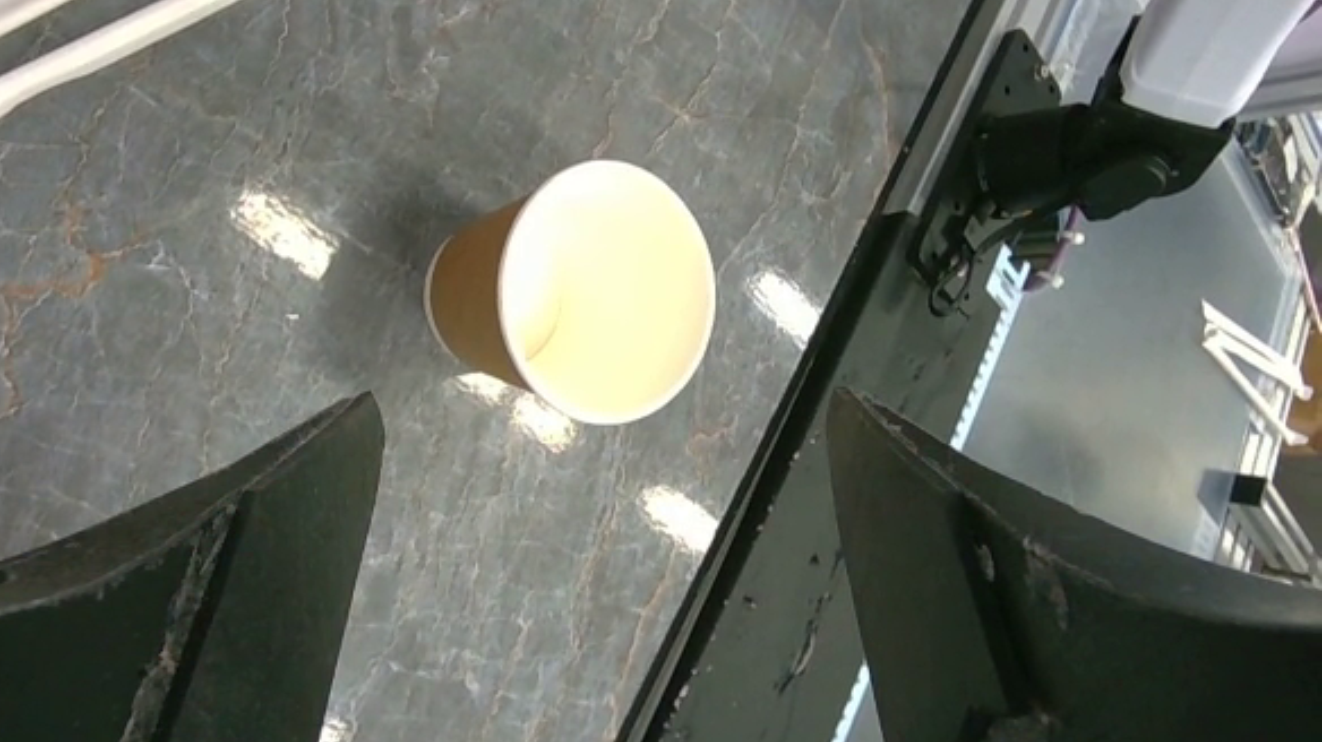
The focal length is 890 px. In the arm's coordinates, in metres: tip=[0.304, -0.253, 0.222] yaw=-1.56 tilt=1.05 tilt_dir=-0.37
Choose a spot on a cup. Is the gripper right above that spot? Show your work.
Cup: at (576, 297)
Where the gripper would land: (292, 378)
Gap right in the picture ≈ 0.112 m
Gap up in the picture ≈ 0.033 m
Picture right, in the arm's axes = (cos(yaw), sin(yaw)) = (cos(-1.56), sin(-1.56)) = (0.011, -1.000)
Picture up, in the arm's axes = (-sin(yaw), cos(yaw)) = (1.000, 0.011)
Move = gap right × picture right + gap up × picture up = 0.112 × (0.011, -1.000) + 0.033 × (1.000, 0.011) = (0.034, -0.112) m
Goal = tip + move = (0.304, -0.253) + (0.034, -0.112) = (0.338, -0.365) m
Distance to move = √(0.034² + (-0.112)²) = 0.117 m
Lined up (within 0.02 m)? 0.117 ≥ 0.02, so no
